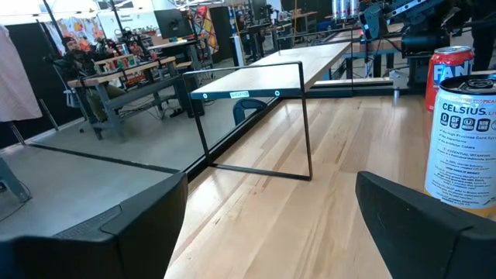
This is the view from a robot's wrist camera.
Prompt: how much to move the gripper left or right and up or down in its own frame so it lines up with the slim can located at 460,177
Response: 0.182 metres to the right and 0.052 metres down.

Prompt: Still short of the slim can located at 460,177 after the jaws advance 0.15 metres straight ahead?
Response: No.

